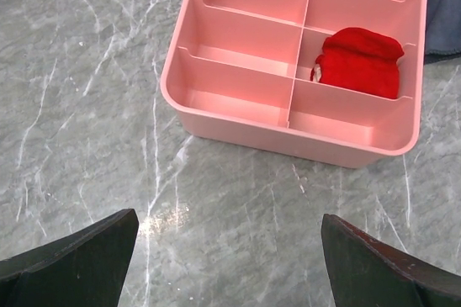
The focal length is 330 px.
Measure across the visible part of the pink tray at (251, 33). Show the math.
Real size: about 23.8 cm
Edge pixels: (167, 60), (421, 73)
Apparent size = sqrt((421 - 167)^2 + (73 - 60)^2) = 254 px
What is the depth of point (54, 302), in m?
0.085
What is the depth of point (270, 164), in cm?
36.5
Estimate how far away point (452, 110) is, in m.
0.400
